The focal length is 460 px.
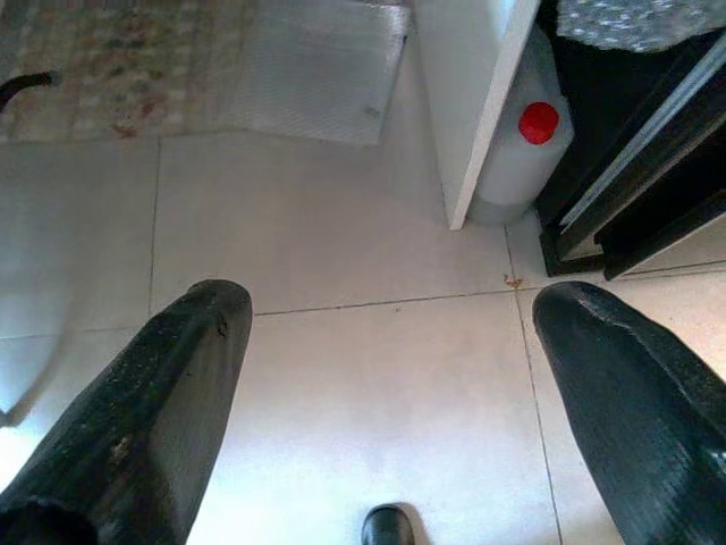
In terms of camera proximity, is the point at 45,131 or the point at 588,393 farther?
the point at 45,131

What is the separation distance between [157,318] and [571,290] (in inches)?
3.08

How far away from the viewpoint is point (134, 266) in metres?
0.73

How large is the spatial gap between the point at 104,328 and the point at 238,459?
28.9 cm

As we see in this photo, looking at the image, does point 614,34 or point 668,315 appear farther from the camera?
point 668,315

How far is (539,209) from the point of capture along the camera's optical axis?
697 millimetres

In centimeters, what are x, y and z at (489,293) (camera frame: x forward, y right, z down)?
(69.1, 18.0, 3.3)

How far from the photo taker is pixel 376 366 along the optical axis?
0.67 metres

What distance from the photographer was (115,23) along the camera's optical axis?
2.876ft

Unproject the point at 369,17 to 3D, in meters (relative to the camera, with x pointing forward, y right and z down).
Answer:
(0.840, 0.000, -0.465)

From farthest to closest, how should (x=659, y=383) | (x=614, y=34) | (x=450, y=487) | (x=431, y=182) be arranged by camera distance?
(x=431, y=182) > (x=450, y=487) > (x=614, y=34) > (x=659, y=383)

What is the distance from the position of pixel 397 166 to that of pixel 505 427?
0.43 metres

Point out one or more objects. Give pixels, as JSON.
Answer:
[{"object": "pale floor tiles", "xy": [340, 240]}, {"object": "clear red-capped plastic jug", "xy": [524, 152]}]

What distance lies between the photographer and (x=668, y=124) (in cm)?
37.5

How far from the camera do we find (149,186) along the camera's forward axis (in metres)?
0.78

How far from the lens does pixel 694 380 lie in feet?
0.21

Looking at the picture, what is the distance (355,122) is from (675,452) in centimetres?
77.6

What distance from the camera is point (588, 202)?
59.5 centimetres
